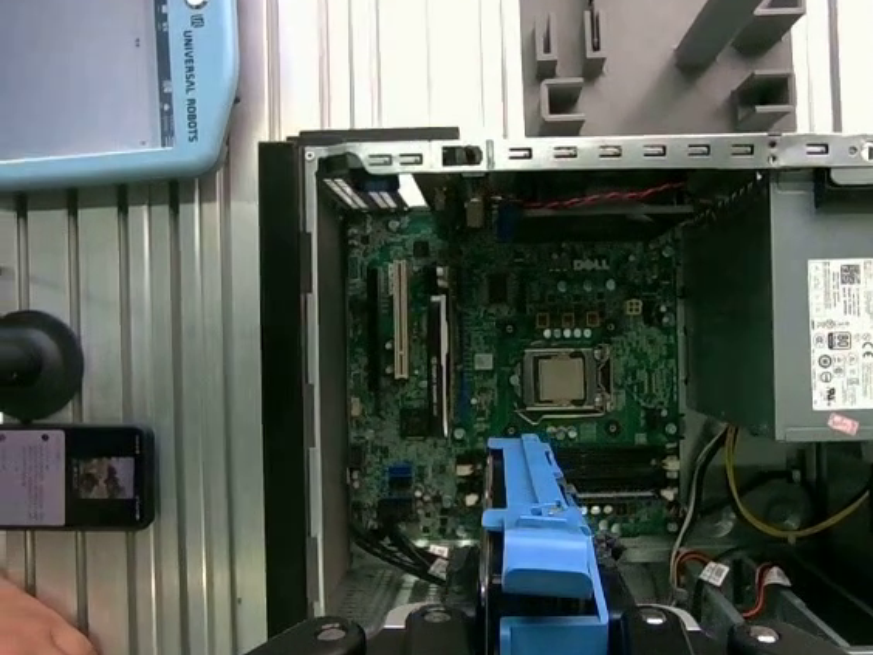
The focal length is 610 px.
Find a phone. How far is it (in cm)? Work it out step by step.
Pixel: (84, 479)
Edge pixels: (78, 426), (78, 528)
Apparent size = 528 − 426 = 102 px
Actual size ≈ 7.7 cm
Depth = focal length × actual size ÷ apparent size = 610 × 7.7 ÷ 102 = 46.0 cm
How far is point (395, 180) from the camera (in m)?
0.323
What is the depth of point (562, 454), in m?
0.447
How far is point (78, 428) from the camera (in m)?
0.456
